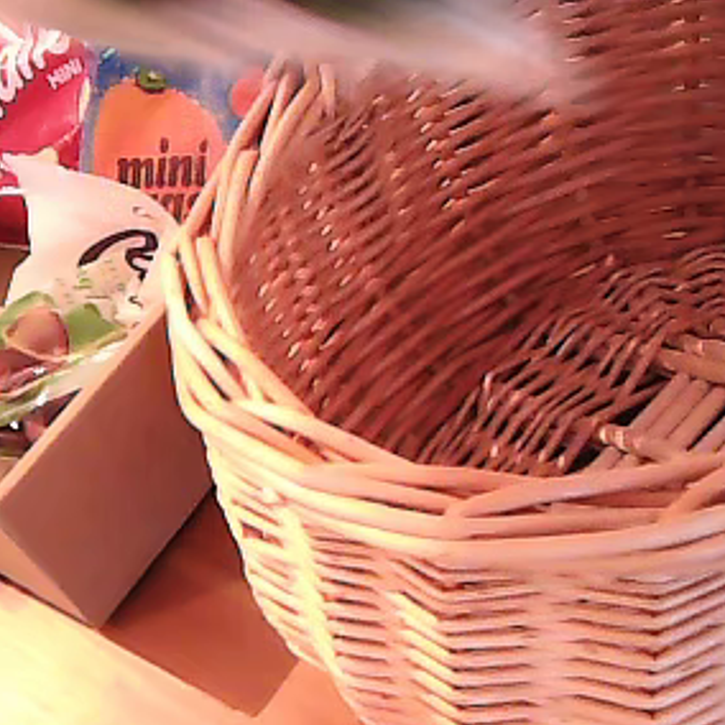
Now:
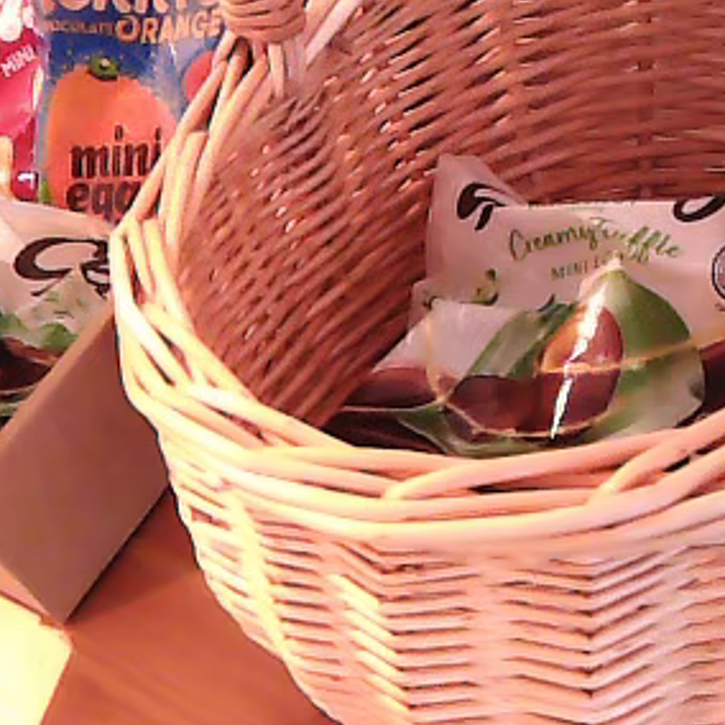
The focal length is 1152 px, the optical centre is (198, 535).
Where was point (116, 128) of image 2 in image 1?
[161, 140]
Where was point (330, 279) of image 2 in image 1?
[375, 296]
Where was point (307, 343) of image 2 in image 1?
[352, 359]
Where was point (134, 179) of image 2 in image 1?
[178, 191]
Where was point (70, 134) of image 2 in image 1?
[116, 145]
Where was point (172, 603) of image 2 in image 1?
[210, 613]
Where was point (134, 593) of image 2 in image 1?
[172, 602]
